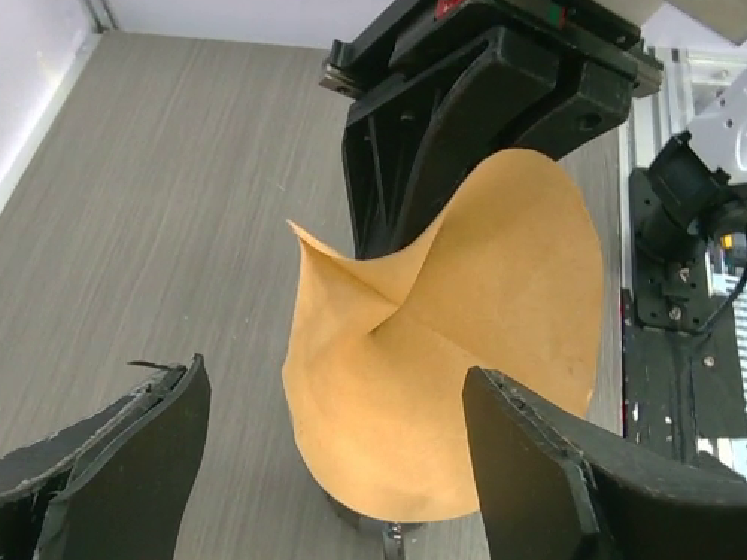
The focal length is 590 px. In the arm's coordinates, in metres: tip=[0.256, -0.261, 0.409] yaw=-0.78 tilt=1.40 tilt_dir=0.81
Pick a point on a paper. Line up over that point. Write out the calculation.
Paper: pixel (498, 286)
Spot straight below the gripper: (347, 427)
Offset right in the image ≈ 0.048 m
Offset up in the image ≈ 0.039 m
Image right, in the arm's axes = (cos(yaw), sin(yaw)) = (cos(-0.78), sin(-0.78)) = (0.711, -0.703)
Image up, in the arm's axes = (-sin(yaw), cos(yaw)) = (0.703, 0.711)
Move = offset right × image right + offset up × image up = 0.048 × (0.711, -0.703) + 0.039 × (0.703, 0.711) = (0.062, -0.006) m
New position = tip + move = (0.256, -0.261) + (0.062, -0.006) = (0.318, -0.267) m
Distance to move = √(0.062² + (-0.006)²) = 0.062 m
Lined up before moving (within 0.02 m)? 0.062 ≥ 0.02, so no
